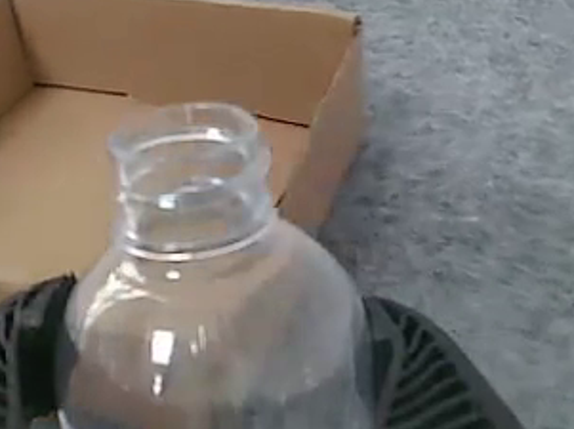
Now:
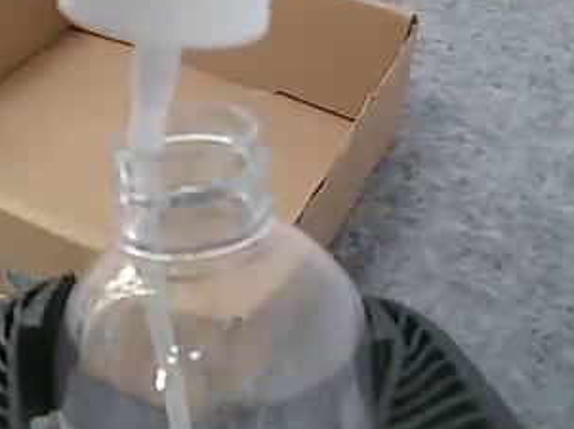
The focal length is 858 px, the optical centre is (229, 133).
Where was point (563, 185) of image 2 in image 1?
[535, 159]
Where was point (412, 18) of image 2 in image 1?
[356, 19]
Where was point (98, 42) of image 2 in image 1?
[62, 95]
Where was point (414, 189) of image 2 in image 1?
[389, 187]
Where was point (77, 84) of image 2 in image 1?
[44, 138]
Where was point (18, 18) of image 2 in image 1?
out of view
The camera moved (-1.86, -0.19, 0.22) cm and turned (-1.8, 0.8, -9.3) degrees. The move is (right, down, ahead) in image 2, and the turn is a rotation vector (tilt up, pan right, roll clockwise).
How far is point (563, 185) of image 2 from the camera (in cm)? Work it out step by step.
Same point in image 1: (535, 159)
Lens distortion: small
Corrected for the turn = (535, 159) rotated by (1.8, -0.8, 9.3) degrees = (515, 180)
Shift in x = 515 − 563 = -48 px
Pixels from centre = 515 − 229 = 286 px
Depth = (focal length × move right − pixels from centre × move ahead) / shift = (858 × (-1.86) − 286 × 0.22) / (-48) = (-1595.88 − 62.92) / (-48) = -1658.8 / (-48) = 34.6 cm
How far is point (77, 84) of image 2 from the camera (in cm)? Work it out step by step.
Same point in image 1: (44, 138)
Lens distortion: small
Corrected for the turn = (44, 138) rotated by (1.8, -0.8, 9.3) degrees = (35, 80)
Shift in x = 35 − 77 = -42 px
Pixels from centre = 35 − 229 = -194 px
Depth = (focal length × move right − pixels from centre × move ahead) / shift = (858 × (-1.86) − (-194) × 0.22) / (-42) = (-1595.88 − (-42.68)) / (-42) = -1553.2 / (-42) = 37.0 cm
